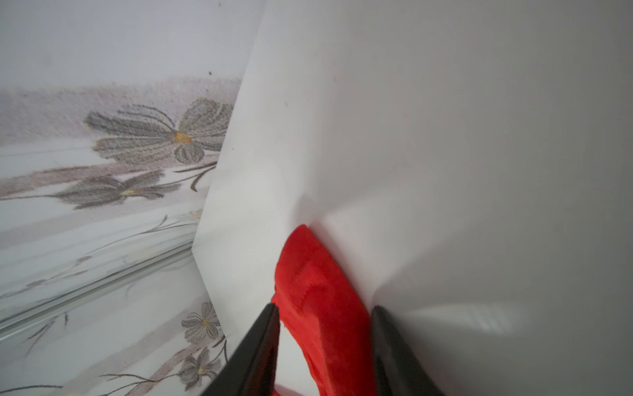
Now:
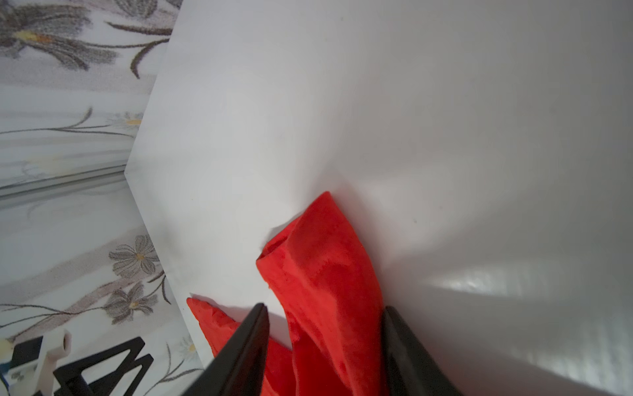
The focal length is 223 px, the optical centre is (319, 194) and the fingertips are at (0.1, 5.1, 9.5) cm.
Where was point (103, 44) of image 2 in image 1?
[172, 182]
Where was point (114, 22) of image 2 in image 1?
[178, 170]
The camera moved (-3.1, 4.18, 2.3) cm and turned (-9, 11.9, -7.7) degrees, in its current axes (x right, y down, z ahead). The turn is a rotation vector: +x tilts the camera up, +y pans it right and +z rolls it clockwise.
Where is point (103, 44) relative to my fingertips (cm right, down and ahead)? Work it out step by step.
Match in image 1: (172, 182)
Lens distortion: small, but non-square pixels can throw off triangulation
Depth ≈ 18.8 cm
Right of the camera ≈ -18.4 cm
Down from the camera ≈ -11.8 cm
Offset = (right, down, depth) - fingertips = (-18.4, -11.8, 18.8) - (0.1, 5.1, 9.5) = (-18.5, -16.9, 9.3) cm
Is that point where the fingertips would close? no
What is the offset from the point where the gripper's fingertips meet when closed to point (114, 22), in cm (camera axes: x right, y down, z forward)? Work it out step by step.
Match in image 1: (178, 170)
Lens distortion: small, but non-square pixels can throw off triangulation
Depth ≈ 17.0 cm
Right of the camera ≈ -15.8 cm
Down from the camera ≈ -12.3 cm
Offset = (right, down, depth) - fingertips = (-15.8, -12.3, 17.0) - (0.1, 5.1, 9.5) = (-15.9, -17.4, 7.5) cm
Is that point where the fingertips would close? no
